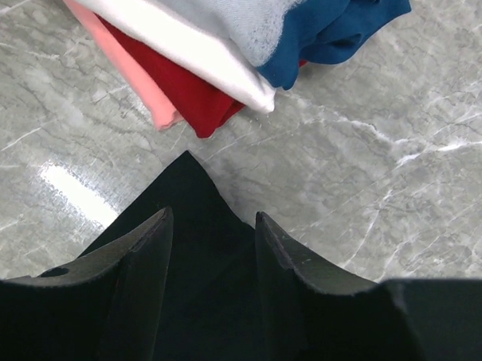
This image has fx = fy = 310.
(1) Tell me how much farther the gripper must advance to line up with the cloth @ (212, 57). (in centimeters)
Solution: 7.2 centimeters
